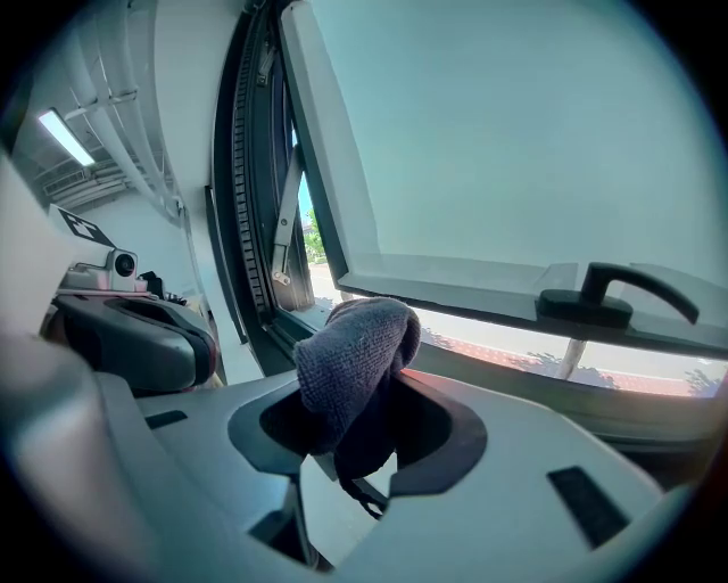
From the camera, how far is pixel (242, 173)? roughly 8.0 inches
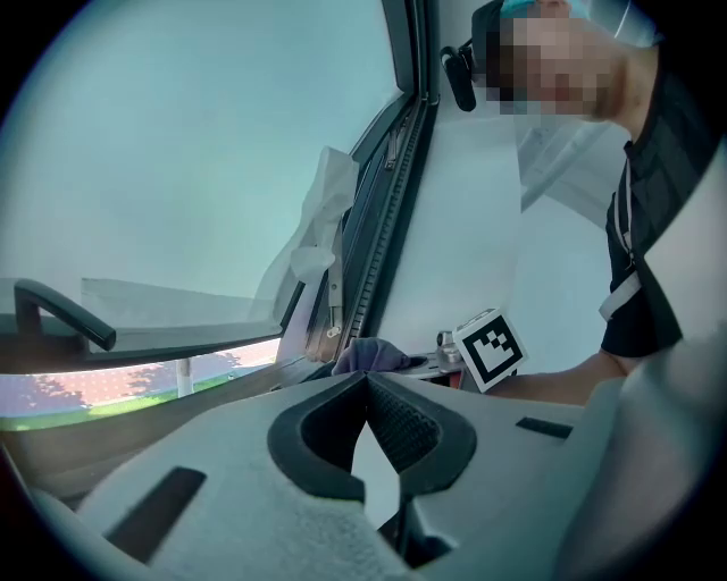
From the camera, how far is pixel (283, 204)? roughly 10.4 inches
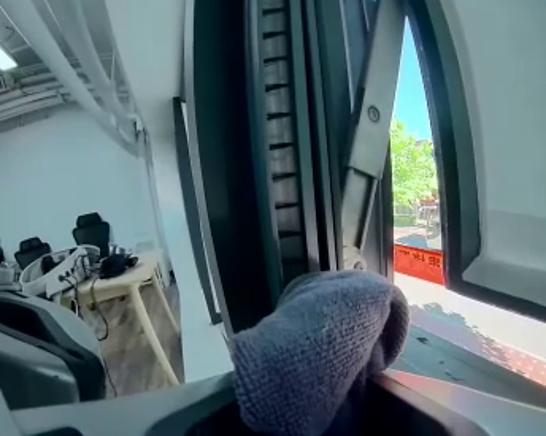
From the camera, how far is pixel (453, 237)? roughly 6.5 inches
